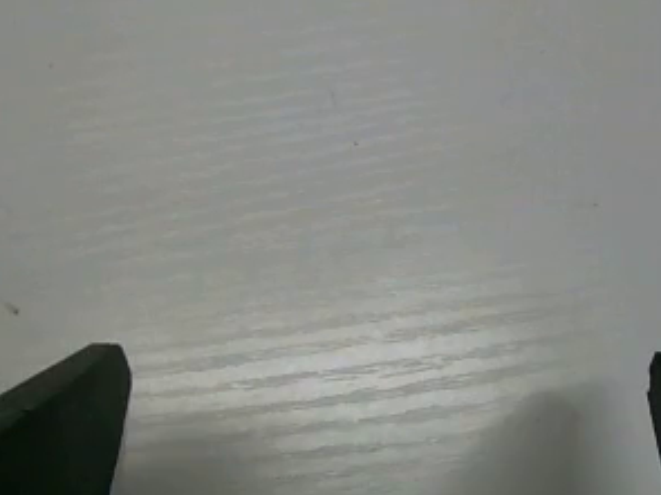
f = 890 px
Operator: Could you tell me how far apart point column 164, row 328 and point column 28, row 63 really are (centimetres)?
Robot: 5.6 centimetres
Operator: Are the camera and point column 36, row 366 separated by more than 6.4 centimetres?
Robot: Yep
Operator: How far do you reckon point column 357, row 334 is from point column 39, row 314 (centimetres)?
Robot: 5.6 centimetres
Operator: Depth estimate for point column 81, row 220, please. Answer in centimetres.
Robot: 16.3 centimetres
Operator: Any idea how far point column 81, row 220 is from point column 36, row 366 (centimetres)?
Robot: 2.7 centimetres
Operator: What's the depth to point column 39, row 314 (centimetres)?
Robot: 15.8 centimetres
